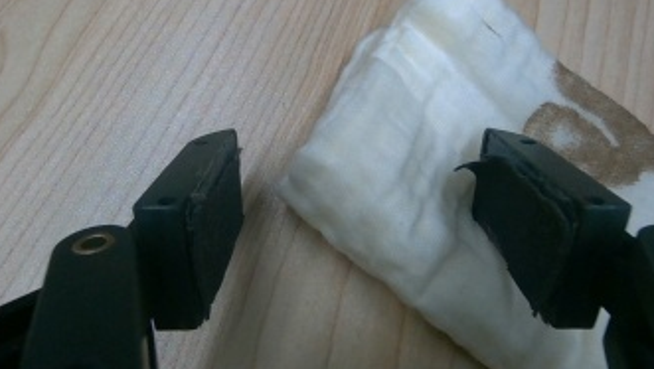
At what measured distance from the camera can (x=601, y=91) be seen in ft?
0.400

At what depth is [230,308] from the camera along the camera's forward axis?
101 millimetres

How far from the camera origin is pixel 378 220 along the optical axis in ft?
0.319

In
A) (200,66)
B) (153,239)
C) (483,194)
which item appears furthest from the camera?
(200,66)

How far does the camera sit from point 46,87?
0.115m

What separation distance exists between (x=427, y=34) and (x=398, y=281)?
2.63 inches

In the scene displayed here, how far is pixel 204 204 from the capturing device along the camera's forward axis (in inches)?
2.79

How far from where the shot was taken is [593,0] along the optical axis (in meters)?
0.132

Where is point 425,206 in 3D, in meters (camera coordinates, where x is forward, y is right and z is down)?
(0.092, 0.021, 0.005)

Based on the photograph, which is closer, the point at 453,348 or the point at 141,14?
the point at 453,348

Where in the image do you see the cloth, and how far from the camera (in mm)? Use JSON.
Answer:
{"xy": [404, 176], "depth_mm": 98}

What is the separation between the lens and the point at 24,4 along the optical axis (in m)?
0.122

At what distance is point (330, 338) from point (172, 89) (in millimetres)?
77

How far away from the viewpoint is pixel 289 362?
0.321 ft

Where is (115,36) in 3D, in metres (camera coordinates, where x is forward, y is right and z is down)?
(0.120, -0.060, -0.042)

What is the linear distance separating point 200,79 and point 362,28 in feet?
0.161

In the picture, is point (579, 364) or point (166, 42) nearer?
point (579, 364)

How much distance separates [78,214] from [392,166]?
77mm
